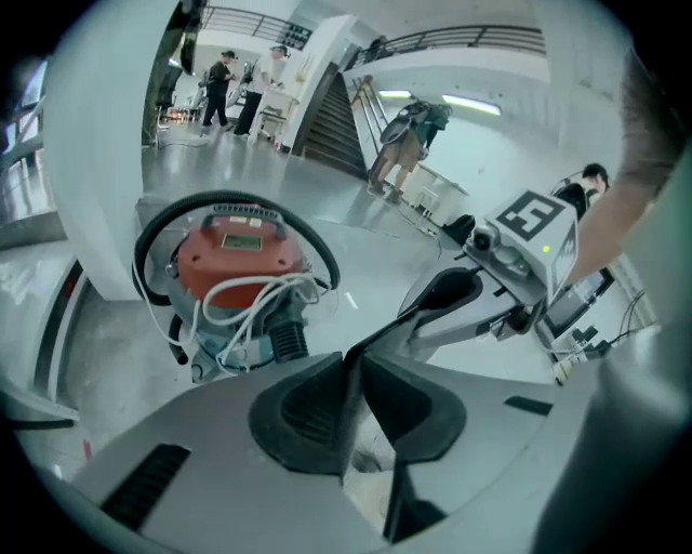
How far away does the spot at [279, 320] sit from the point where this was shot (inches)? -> 9 inches
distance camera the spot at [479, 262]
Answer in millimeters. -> 145 millimeters
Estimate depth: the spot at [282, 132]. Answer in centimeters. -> 162 centimeters
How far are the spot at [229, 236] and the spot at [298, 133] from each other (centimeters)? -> 227 centimeters
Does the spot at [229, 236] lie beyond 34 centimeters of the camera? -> no
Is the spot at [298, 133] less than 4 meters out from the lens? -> yes
